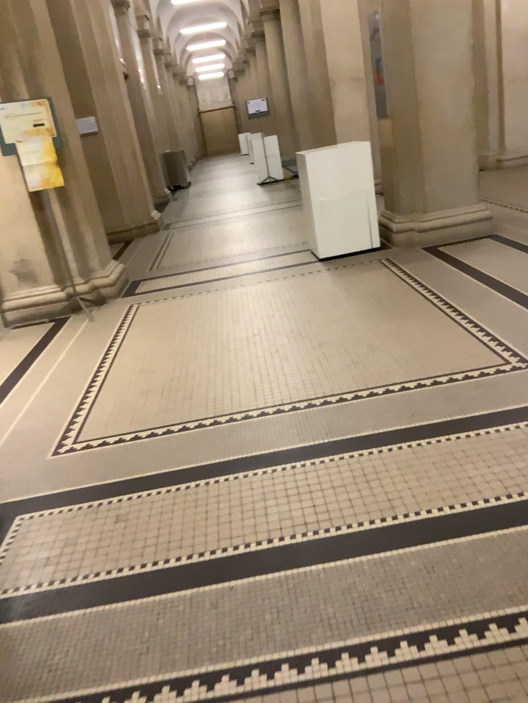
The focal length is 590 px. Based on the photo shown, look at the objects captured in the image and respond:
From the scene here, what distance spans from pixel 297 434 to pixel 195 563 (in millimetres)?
862

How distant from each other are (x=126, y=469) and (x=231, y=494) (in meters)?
0.57

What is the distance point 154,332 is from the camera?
14.5ft

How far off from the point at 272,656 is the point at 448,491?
2.90 feet

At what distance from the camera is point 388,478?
88.5 inches

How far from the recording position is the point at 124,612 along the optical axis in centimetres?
183

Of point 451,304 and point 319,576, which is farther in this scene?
point 451,304

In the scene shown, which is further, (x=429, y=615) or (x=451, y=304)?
(x=451, y=304)

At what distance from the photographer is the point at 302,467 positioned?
2420mm

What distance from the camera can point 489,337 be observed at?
332 centimetres

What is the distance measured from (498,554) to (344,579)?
18.6 inches

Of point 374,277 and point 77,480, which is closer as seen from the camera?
point 77,480

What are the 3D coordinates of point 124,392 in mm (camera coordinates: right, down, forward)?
(-831, 255, 3459)

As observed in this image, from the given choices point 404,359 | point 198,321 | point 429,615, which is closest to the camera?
point 429,615

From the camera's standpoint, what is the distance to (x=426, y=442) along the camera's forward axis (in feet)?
8.01

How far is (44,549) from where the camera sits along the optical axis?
2.18 metres

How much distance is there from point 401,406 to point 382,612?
1.24 metres

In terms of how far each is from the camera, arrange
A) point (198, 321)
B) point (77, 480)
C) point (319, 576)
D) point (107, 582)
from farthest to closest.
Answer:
point (198, 321) → point (77, 480) → point (107, 582) → point (319, 576)

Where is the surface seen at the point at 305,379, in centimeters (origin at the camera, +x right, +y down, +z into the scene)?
(22, 16, 322)

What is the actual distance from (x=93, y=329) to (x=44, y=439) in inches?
73.9

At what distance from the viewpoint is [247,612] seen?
1743mm

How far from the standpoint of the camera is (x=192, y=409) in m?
3.10

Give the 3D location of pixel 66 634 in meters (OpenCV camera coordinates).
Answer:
(-0.60, 0.86, 1.78)
